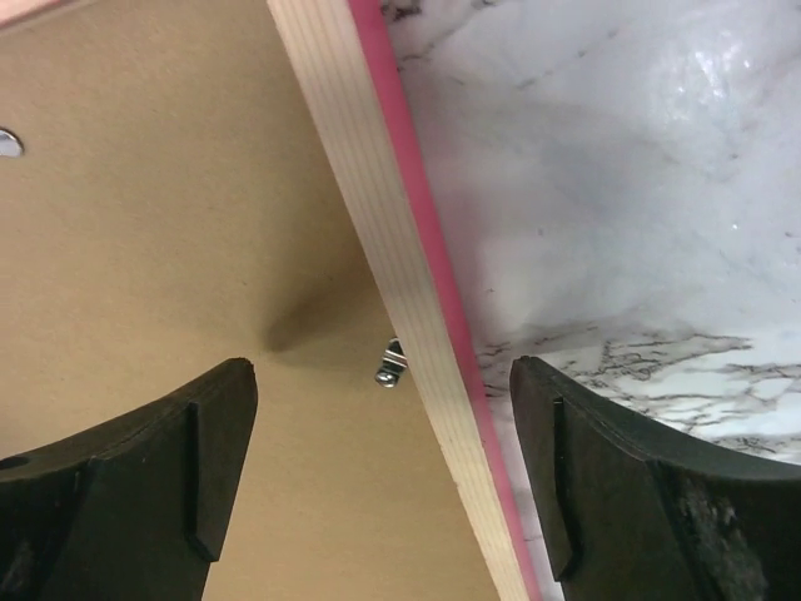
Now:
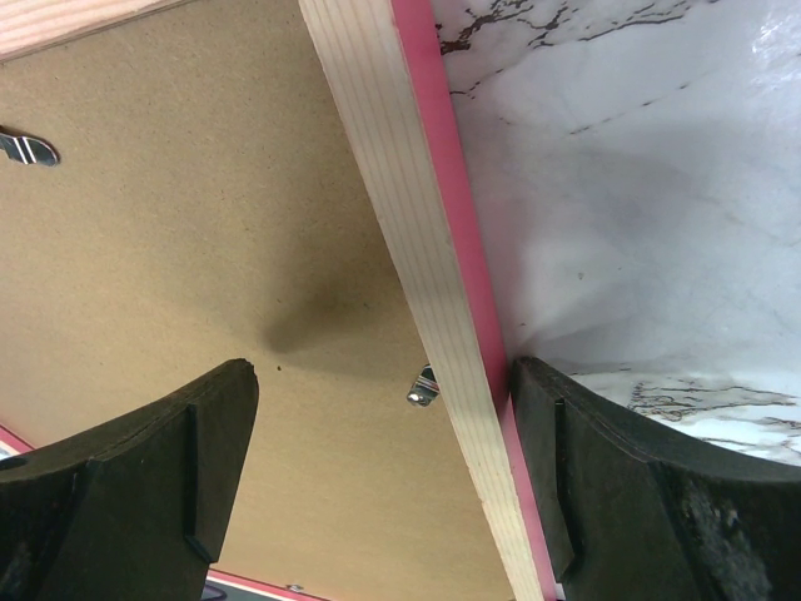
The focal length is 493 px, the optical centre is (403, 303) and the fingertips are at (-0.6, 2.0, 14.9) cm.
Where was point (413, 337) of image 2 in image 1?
[380, 311]
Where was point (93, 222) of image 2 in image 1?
[56, 215]
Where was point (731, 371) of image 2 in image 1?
[689, 318]
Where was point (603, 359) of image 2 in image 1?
[571, 320]
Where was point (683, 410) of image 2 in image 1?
[651, 366]
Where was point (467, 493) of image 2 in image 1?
[443, 483]
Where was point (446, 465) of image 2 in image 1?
[419, 452]
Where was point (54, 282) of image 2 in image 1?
[13, 287]
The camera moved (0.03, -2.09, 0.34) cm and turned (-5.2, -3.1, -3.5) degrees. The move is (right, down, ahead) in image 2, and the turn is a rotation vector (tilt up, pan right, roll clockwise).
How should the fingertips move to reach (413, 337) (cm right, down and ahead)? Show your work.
In image 1: (380, 311)
Lens distortion: small
Corrected for the turn = (380, 311) rotated by (5.2, 3.1, 3.5) degrees = (408, 266)
Parallax in y = 266 − 337 = -71 px
Pixels from centre = 266 − 303 = -37 px
Depth = (focal length × move down − pixels from centre × move ahead) ÷ parallax = (493 × (-2.09) − (-37) × 0.34) ÷ (-71) = (-1030.37 − (-12.58)) ÷ (-71) = -1017.79 ÷ (-71) = 14.3 cm
Right of the camera = (x − centre x) × depth ÷ focal length = (413 − 403) × 14.3 ÷ 493 = 0.3 cm
Down from the camera = (y − centre y) × depth ÷ focal length = (337 − 303) × 14.3 ÷ 493 = 1.0 cm
Offset = (right, down, depth) − fingertips = (0.3, 1.0, 14.3) − (-0.6, 2.0, 14.9) = (0.9, -1.0, -0.6) cm
Between the fingers? yes
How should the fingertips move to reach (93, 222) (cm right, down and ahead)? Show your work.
In image 1: (56, 215)
Lens distortion: small
Corrected for the turn = (56, 215) rotated by (5.2, 3.1, 3.5) degrees = (95, 152)
Parallax in y = 152 − 222 = -70 px
Pixels from centre = 152 − 303 = -151 px
Depth = (focal length × move down − pixels from centre × move ahead) ÷ parallax = (493 × (-2.09) − (-151) × 0.34) ÷ (-70) = (-1030.37 − (-51.34)) ÷ (-70) = -979.03 ÷ (-70) = 14.0 cm
Right of the camera = (x − centre x) × depth ÷ focal length = (93 − 403) × 14.0 ÷ 493 = -8.8 cm
Down from the camera = (y − centre y) × depth ÷ focal length = (222 − 303) × 14.0 ÷ 493 = -2.3 cm
Offset = (right, down, depth) − fingertips = (-8.8, -2.3, 14.0) − (-0.6, 2.0, 14.9) = (-8.2, -4.3, -0.9) cm
Between the fingers? no
